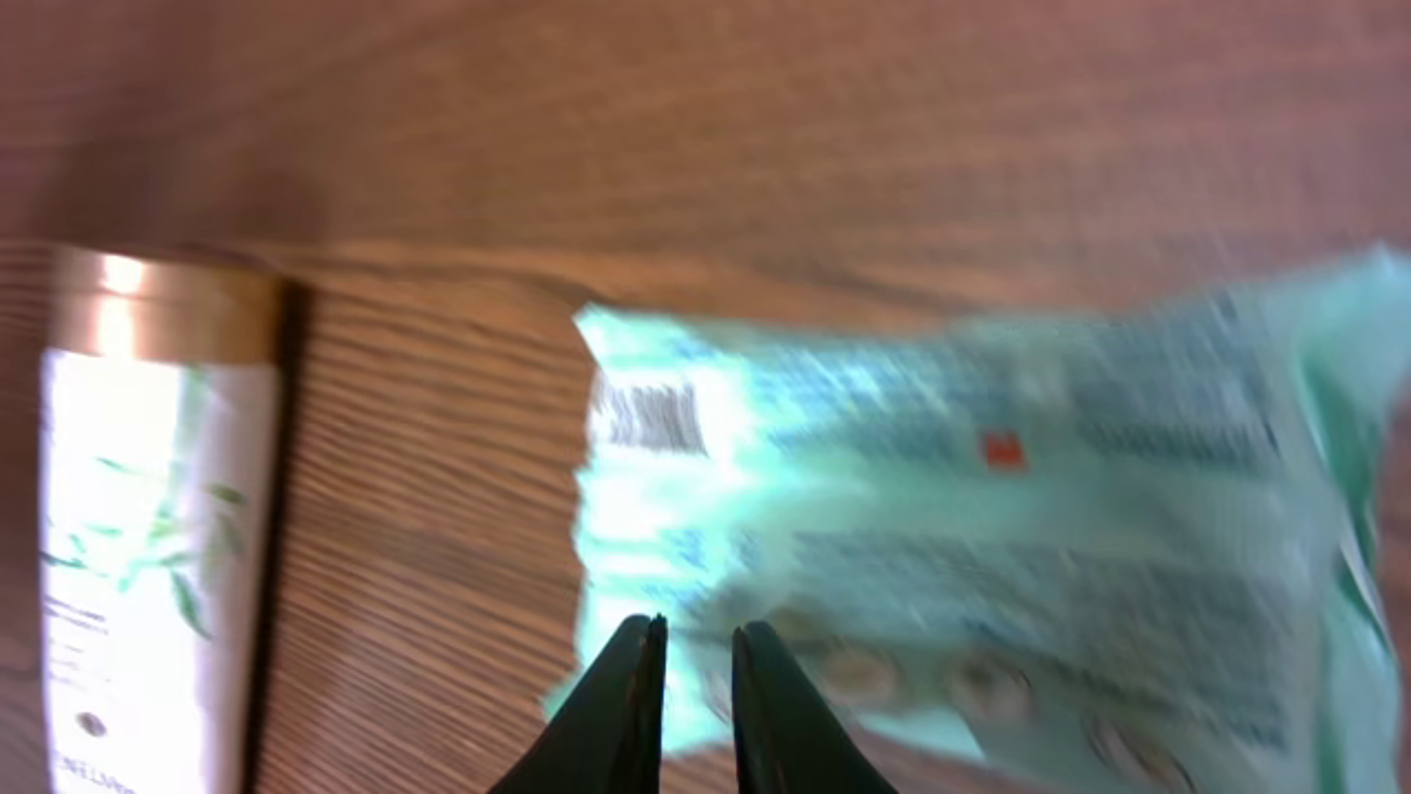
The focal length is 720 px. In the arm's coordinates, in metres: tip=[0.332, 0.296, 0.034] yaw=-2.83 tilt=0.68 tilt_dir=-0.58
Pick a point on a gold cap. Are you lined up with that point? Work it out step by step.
Gold cap: pixel (184, 309)
Where the gripper would land if it went straight down: (799, 599)
Error right in the picture ≈ -0.149 m
Error up in the picture ≈ 0.062 m
Picture right, in the arm's axes = (cos(yaw), sin(yaw)) = (cos(-2.83), sin(-2.83)) = (-0.952, -0.307)
Picture up, in the arm's axes = (-sin(yaw), cos(yaw)) = (0.307, -0.952)
Move = error right · picture right + error up · picture up = -0.149 · (-0.952, -0.307) + 0.062 · (0.307, -0.952) = (0.161, -0.013) m
Goal = tip + move = (0.332, 0.296) + (0.161, -0.013) = (0.493, 0.283) m
Length of the move = √(0.161² + (-0.013)²) = 0.162 m
Lined up (within 0.02 m)? 0.162 ≥ 0.02, so no
